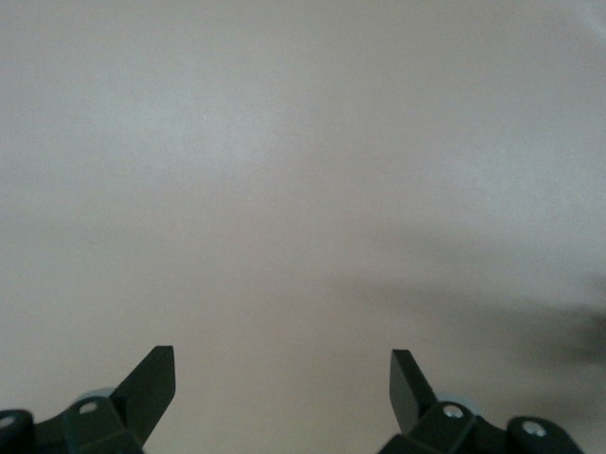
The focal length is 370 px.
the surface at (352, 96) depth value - 54.4 cm
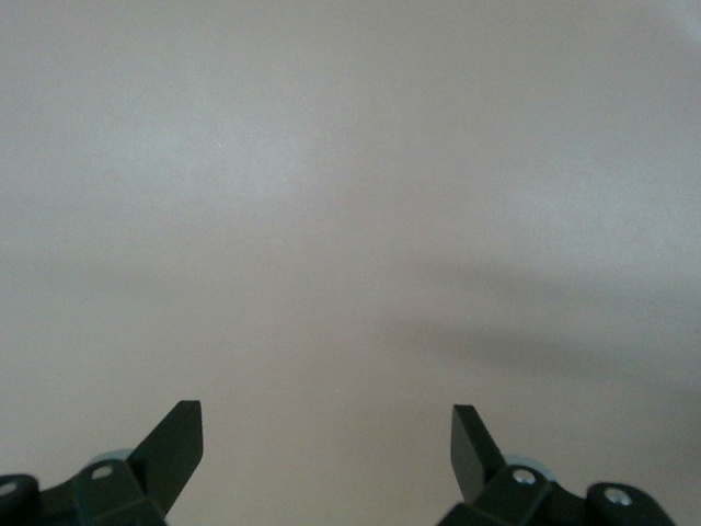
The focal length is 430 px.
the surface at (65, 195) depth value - 54.2 cm
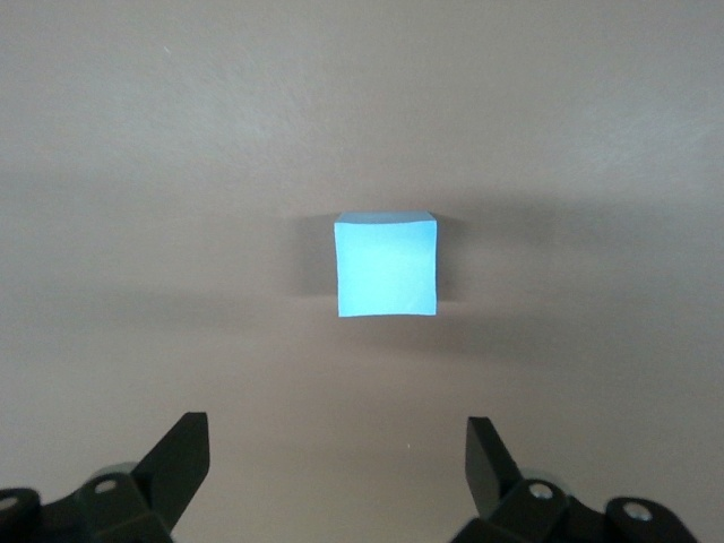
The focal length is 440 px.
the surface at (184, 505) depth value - 13.2 cm
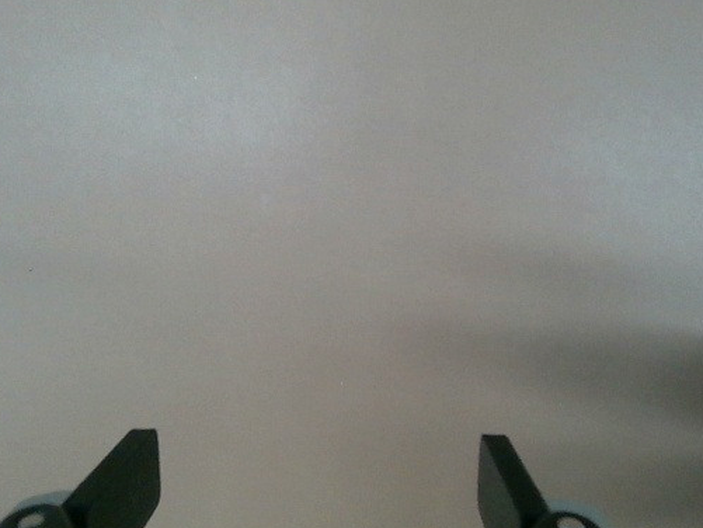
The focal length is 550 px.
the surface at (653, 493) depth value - 58.7 cm
